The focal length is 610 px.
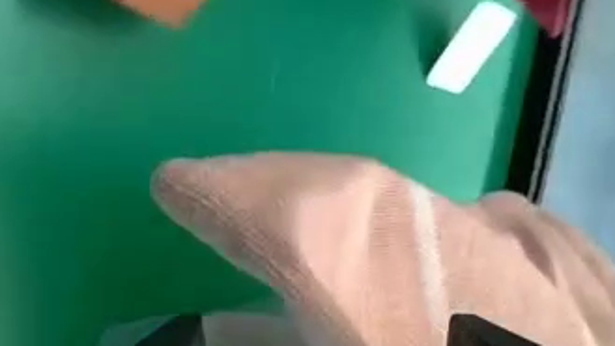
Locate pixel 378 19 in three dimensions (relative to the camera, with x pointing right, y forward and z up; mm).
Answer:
(31, 277, 67)

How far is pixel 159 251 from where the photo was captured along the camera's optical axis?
0.219 m

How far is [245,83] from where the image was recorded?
234 millimetres

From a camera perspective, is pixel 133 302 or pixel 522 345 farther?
pixel 133 302

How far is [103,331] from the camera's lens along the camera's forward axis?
210 mm

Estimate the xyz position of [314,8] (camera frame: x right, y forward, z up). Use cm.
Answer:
(0.3, 25.2, 6.5)

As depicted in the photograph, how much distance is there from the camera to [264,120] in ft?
0.794

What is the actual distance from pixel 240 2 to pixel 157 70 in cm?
4.2

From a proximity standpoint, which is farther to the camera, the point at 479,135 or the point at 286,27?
the point at 479,135

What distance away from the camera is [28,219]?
0.188 meters

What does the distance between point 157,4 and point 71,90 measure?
0.130 ft

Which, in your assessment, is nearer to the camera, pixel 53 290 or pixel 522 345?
pixel 522 345

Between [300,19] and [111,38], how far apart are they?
0.080m

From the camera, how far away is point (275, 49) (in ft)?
0.792

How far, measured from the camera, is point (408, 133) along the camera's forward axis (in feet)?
0.974

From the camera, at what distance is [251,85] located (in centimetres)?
23.6

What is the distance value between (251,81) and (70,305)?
106 millimetres
